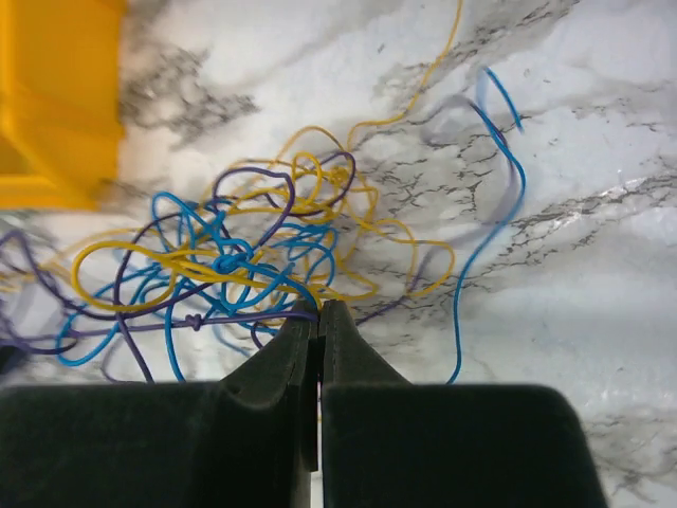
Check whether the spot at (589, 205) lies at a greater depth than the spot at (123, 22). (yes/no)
no
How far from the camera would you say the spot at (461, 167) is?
about 20.8 centimetres
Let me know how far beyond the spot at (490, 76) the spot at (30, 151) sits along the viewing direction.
about 3.4 centimetres
